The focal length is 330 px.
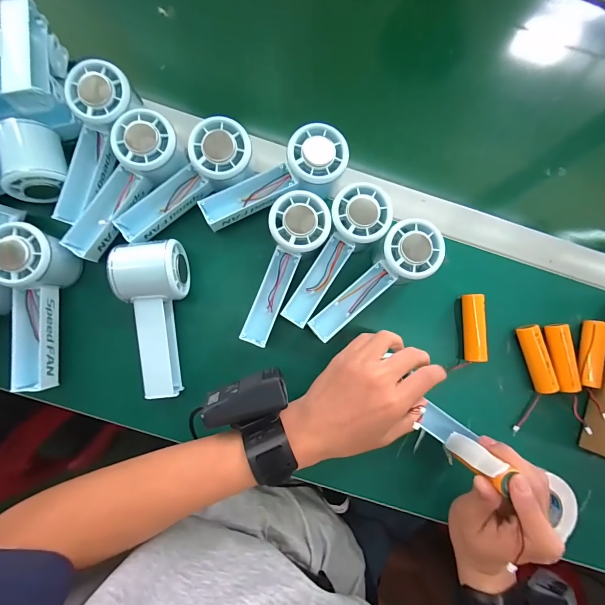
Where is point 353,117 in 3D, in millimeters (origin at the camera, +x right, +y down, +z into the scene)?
(168, -613, 1097)

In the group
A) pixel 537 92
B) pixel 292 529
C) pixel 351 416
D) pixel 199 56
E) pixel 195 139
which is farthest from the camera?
pixel 199 56

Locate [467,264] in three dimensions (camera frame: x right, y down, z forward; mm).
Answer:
(188, -44, 376)

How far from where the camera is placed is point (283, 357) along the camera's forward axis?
0.36 m

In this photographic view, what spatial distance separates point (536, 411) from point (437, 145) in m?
0.95

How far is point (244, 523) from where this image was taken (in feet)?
1.07

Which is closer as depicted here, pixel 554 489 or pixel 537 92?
pixel 554 489

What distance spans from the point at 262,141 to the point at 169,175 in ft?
0.34

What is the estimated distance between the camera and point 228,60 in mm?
961

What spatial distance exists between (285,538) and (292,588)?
0.200ft

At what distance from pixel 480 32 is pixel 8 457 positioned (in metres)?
1.45

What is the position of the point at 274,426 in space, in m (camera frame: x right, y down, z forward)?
(-0.023, 0.101, 0.271)

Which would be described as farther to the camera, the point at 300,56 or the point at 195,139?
the point at 300,56

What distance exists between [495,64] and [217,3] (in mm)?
756

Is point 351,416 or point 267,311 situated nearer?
point 351,416

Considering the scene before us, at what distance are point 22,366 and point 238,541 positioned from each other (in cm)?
25.8

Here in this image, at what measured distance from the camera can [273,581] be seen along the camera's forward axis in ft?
0.91

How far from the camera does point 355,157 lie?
1.15 m

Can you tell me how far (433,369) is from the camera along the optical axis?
0.29 meters

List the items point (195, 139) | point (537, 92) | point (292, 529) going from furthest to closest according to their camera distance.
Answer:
point (537, 92) > point (292, 529) > point (195, 139)

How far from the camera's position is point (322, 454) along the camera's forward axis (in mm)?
274

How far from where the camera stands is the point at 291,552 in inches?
13.08

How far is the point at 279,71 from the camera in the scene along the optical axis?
3.325 ft
